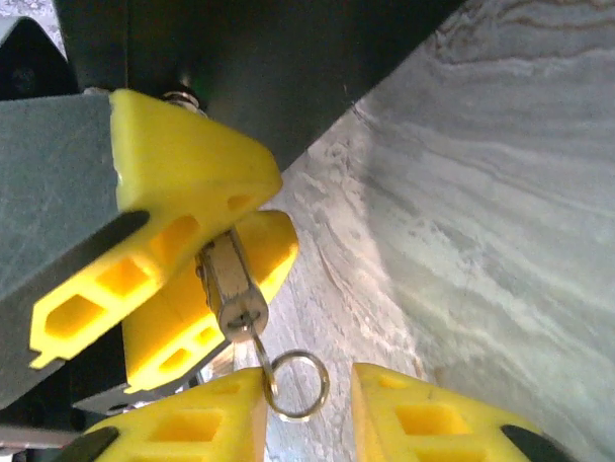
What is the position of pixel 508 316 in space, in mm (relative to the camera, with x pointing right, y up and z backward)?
(39, -17, -76)

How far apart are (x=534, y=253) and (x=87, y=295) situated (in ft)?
0.277

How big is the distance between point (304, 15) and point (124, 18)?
0.041m

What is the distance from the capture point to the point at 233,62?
0.355 feet

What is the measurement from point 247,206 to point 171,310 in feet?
0.137

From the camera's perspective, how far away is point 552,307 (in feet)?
0.223

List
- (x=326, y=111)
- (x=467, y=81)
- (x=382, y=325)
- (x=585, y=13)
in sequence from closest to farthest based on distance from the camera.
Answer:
(x=585, y=13)
(x=467, y=81)
(x=382, y=325)
(x=326, y=111)

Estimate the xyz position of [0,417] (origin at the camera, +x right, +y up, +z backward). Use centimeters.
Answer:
(-6.8, -4.1, -8.5)

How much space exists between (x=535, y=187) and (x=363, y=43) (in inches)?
2.36

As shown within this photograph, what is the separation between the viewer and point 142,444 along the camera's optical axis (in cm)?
6.0

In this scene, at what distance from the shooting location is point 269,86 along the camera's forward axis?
0.120 m

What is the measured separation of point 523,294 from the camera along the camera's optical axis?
7.3 centimetres

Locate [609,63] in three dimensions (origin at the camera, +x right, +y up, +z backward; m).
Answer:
(0.047, 0.026, -0.062)

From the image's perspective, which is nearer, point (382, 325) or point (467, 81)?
point (467, 81)

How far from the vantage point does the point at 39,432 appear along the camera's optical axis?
96 millimetres

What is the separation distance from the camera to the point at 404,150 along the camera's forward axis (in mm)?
109

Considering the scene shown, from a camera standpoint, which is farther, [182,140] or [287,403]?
[287,403]

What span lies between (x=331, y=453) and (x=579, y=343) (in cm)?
10.4

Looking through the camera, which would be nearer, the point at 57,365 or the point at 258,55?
the point at 57,365

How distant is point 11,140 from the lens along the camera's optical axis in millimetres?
82

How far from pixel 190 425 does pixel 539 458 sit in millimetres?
57

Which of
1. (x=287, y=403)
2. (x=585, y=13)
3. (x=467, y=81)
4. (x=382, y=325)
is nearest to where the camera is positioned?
(x=585, y=13)

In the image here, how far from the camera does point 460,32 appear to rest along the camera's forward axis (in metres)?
0.091
